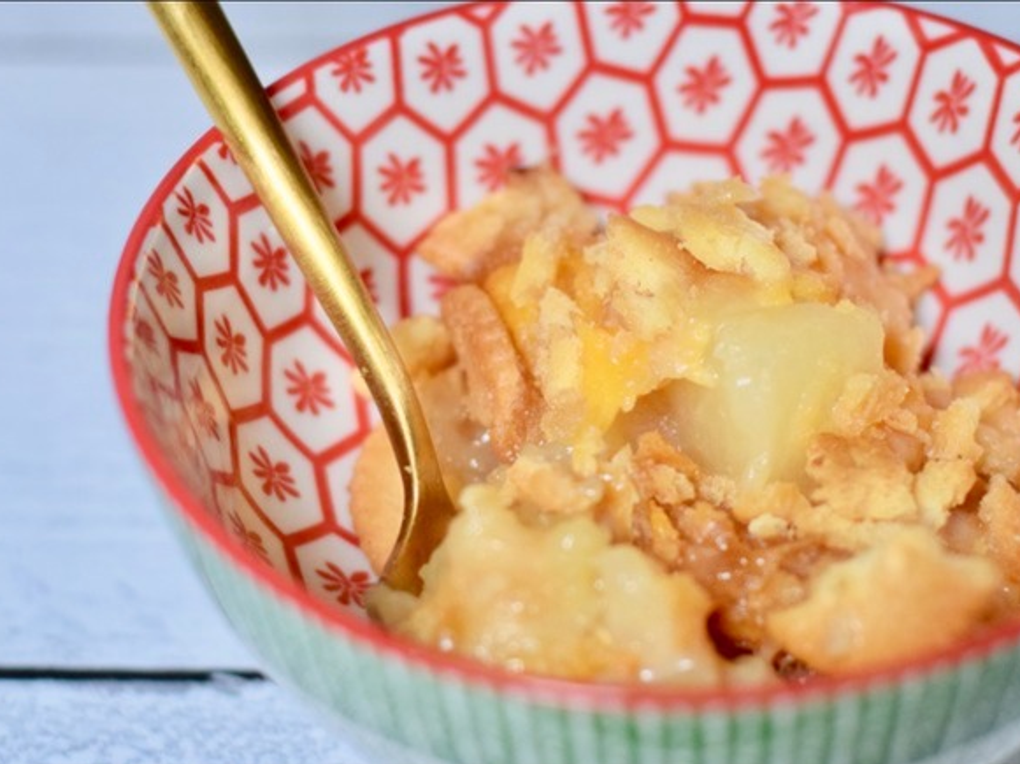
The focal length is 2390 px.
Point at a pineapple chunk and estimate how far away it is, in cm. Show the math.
Pixel: (773, 387)
Edge pixels: (694, 455), (864, 309)
Span in the image = √((864 - 694)² + (455 - 309)²) = 224 px
True span ≈ 2.2 cm
Depth = focal length × true span / span in the image = 2390 × 2.2 / 224 = 23.5 cm
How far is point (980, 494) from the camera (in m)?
0.242
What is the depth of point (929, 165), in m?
0.274
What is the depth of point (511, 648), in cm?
20.6
